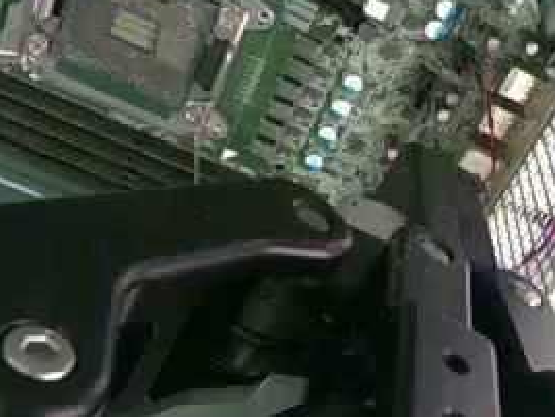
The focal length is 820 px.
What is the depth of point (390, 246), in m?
0.127
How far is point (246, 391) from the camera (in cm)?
11.3
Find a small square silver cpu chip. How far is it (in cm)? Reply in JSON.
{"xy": [135, 31], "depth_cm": 34.3}
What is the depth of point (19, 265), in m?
0.081
